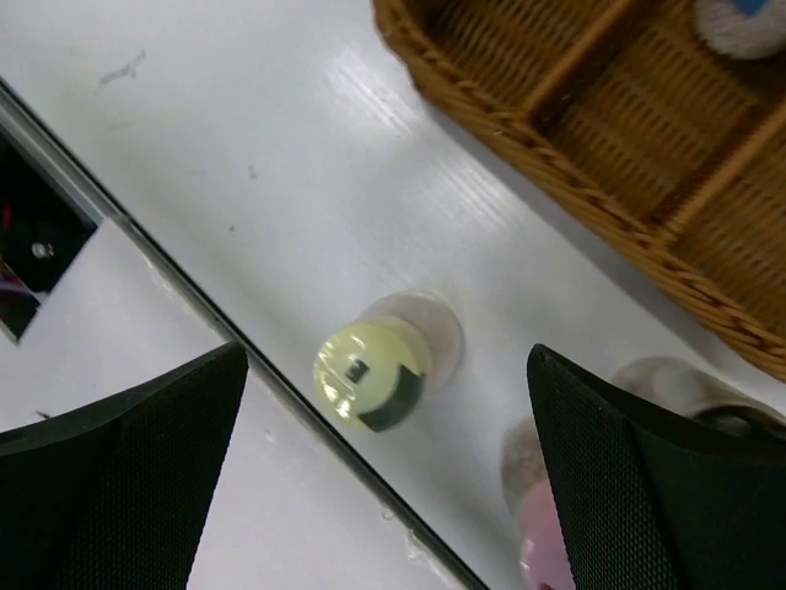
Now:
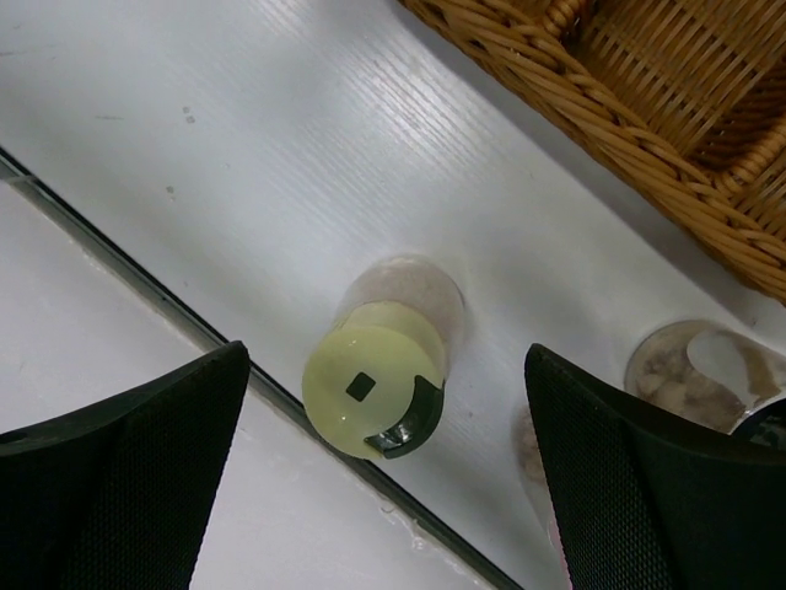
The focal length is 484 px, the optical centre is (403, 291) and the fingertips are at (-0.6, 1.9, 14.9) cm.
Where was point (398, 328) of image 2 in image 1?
[391, 329]
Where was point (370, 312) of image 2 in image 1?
[373, 320]
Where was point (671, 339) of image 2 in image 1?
[643, 373]
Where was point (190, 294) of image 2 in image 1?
[240, 315]
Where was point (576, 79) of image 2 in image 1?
[542, 151]
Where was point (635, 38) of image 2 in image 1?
[603, 122]
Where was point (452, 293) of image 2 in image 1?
[451, 321]
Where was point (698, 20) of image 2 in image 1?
[654, 110]
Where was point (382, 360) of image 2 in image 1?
[374, 350]
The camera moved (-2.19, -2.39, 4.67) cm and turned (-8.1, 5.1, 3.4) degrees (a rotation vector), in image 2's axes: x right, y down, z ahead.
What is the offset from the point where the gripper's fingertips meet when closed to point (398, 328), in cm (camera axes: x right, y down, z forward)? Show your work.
Same point in image 1: (391, 329)
Lens distortion: small
Corrected for the turn = (391, 329) rotated by (8.1, -5.1, -3.4) degrees = (348, 262)
Disparity in y = 262 - 328 = -66 px
Pixels from centre = 262 - 291 = -29 px
Depth = (focal length * move down - pixels from centre * move ahead) / disparity = (484 * (-2.39) - (-29) * 4.67) / (-66) = (-1156.76 - (-135.43)) / (-66) = -1021.33 / (-66) = 15.5 cm
Right of the camera = (x - centre x) * depth / focal length = (398 - 403) * 15.5 / 484 = -0.2 cm
Down from the camera = (y - centre y) * depth / focal length = (328 - 291) * 15.5 / 484 = 1.2 cm
Offset = (right, down, depth) - fingertips = (-0.2, 1.2, 15.5) - (-0.6, 1.9, 14.9) = (0.4, -0.7, 0.6) cm
Would closing now pinch that exact spot? maybe
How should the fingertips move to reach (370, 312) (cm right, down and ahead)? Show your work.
Same point in image 1: (373, 320)
Lens distortion: small
Corrected for the turn = (373, 320) rotated by (8.1, -5.1, -3.4) degrees = (329, 254)
Disparity in y = 254 - 312 = -58 px
Pixels from centre = 254 - 291 = -37 px
Depth = (focal length * move down - pixels from centre * move ahead) / disparity = (484 * (-2.39) - (-37) * 4.67) / (-58) = (-1156.76 - (-172.79)) / (-58) = -983.97 / (-58) = 17.0 cm
Right of the camera = (x - centre x) * depth / focal length = (370 - 403) * 17.0 / 484 = -1.2 cm
Down from the camera = (y - centre y) * depth / focal length = (312 - 291) * 17.0 / 484 = 0.7 cm
Offset = (right, down, depth) - fingertips = (-1.2, 0.7, 17.0) - (-0.6, 1.9, 14.9) = (-0.6, -1.2, 2.1) cm
Would closing now pinch that exact spot? no
